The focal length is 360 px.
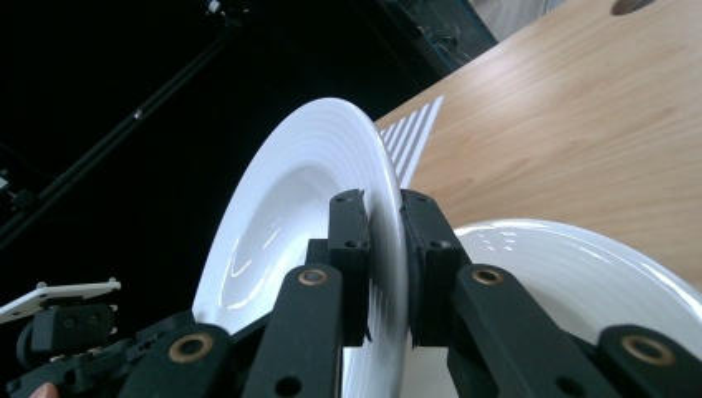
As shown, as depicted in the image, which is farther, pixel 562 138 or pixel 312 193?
pixel 562 138

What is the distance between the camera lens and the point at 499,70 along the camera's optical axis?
15.95 inches

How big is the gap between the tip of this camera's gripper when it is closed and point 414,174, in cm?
28.6

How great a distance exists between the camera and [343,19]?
139.3cm

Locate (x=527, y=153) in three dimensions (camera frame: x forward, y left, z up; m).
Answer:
(0.275, -0.135, 0.035)

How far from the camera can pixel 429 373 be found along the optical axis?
19.1 cm

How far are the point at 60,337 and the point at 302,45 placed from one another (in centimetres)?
134.2

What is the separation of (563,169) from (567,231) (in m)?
0.107

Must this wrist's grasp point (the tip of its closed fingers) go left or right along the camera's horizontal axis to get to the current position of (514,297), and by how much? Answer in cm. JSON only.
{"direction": "right", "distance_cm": 2.0}

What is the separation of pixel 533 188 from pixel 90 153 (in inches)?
46.88

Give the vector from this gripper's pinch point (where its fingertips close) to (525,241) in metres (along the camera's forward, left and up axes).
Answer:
(0.048, -0.070, -0.013)

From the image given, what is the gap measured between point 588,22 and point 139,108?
46.75 inches

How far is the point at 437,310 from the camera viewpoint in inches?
2.98

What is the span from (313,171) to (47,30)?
1224 mm

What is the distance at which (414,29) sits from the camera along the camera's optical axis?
1.452 meters

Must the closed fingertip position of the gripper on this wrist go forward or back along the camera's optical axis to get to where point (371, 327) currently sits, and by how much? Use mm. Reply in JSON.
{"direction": "back", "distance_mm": 26}

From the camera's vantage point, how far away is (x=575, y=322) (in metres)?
0.131

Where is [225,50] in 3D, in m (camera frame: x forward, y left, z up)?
(1.293, 0.448, 0.533)

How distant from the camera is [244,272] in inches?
8.94

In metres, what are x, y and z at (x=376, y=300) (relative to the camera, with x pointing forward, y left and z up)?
(0.087, -0.006, -0.025)

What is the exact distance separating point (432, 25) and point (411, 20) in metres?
0.440

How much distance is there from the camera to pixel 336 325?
0.057m

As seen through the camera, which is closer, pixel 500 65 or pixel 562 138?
pixel 562 138

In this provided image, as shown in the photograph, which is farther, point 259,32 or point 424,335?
point 259,32

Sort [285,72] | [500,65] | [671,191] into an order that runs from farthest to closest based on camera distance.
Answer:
[285,72] > [500,65] > [671,191]

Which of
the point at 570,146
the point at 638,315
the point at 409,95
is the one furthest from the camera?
the point at 409,95

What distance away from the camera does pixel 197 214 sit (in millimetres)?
1240
